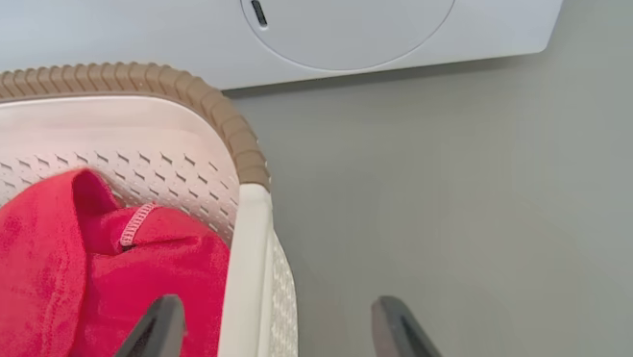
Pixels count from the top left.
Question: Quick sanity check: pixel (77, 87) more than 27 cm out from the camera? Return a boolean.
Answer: false

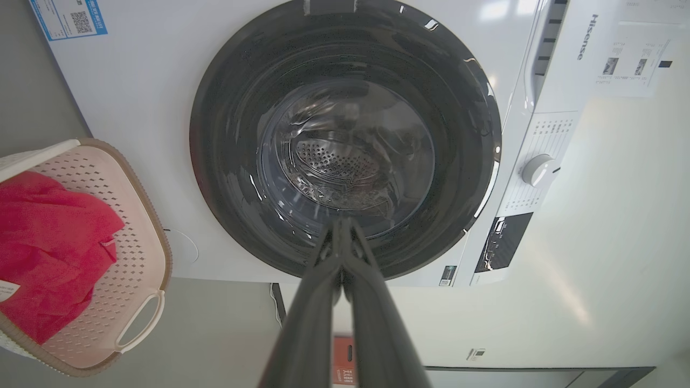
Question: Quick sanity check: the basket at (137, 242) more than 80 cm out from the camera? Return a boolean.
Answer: false

